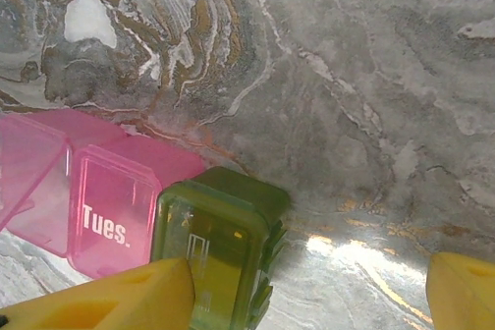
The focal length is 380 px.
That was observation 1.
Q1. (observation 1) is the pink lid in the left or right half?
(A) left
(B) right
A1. (A)

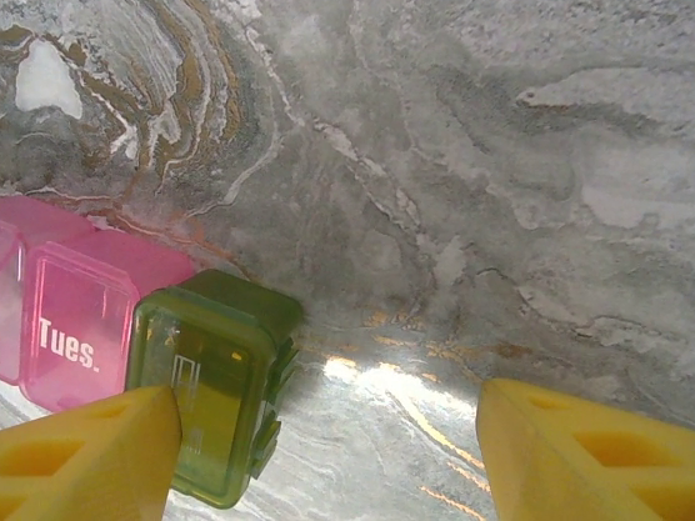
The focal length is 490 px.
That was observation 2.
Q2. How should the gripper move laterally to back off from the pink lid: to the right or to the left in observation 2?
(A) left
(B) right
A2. (B)

